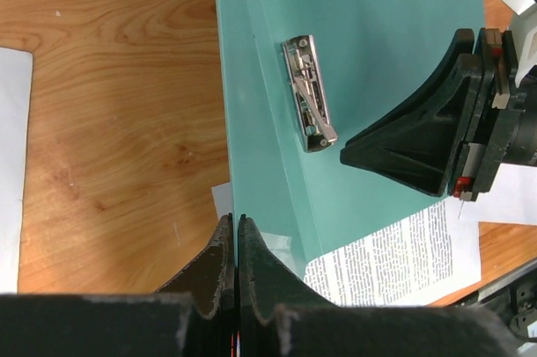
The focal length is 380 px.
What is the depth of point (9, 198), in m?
0.270
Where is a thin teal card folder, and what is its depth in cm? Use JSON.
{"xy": [383, 12], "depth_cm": 33.7}
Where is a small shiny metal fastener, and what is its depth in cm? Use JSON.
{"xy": [300, 54], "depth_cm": 31.1}
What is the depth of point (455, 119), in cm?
23.4
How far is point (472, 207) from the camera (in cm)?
42.7
